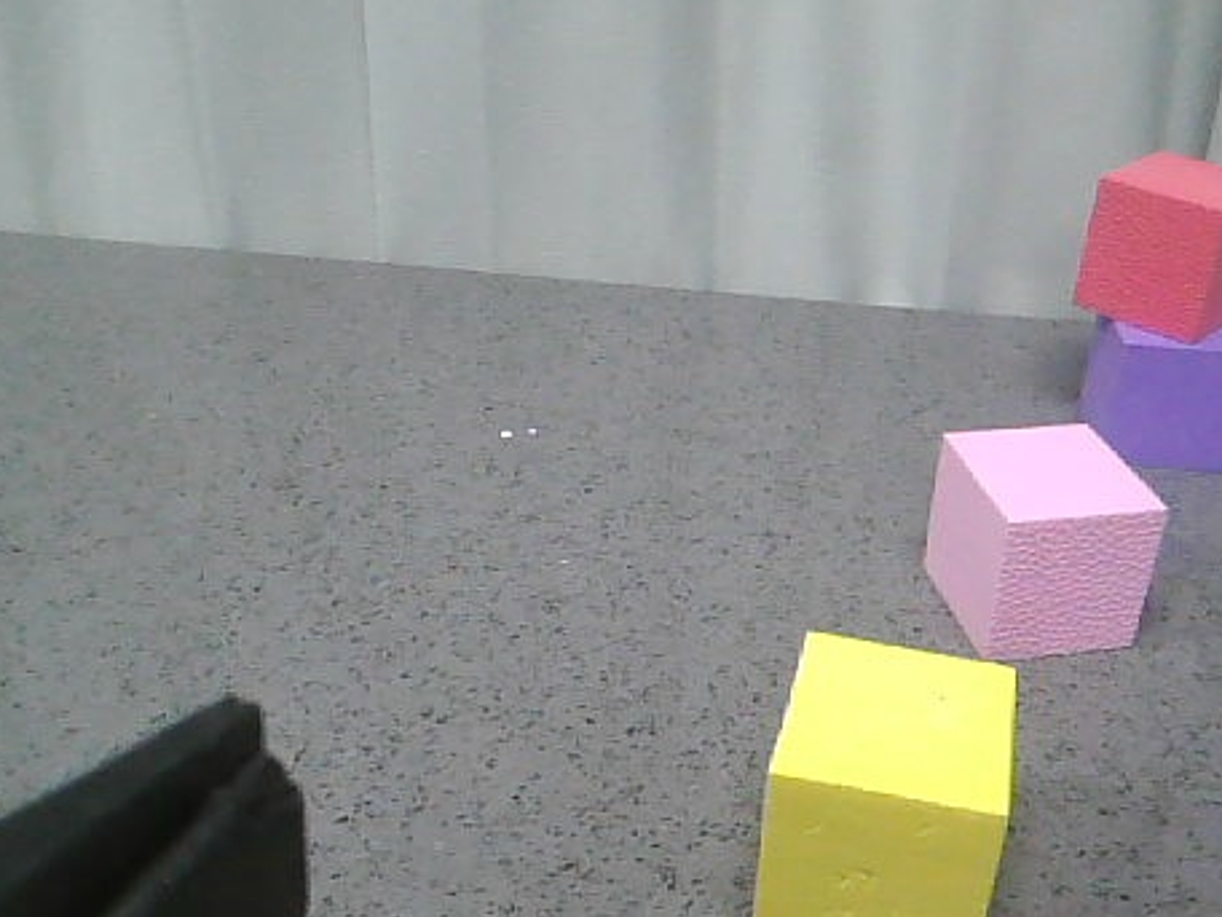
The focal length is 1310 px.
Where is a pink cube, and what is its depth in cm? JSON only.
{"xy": [1046, 526], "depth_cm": 44.2}
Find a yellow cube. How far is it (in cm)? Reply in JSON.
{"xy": [891, 768], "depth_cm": 32.8}
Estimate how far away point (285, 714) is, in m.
0.42
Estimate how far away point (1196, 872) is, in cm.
39.2
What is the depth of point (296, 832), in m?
0.09
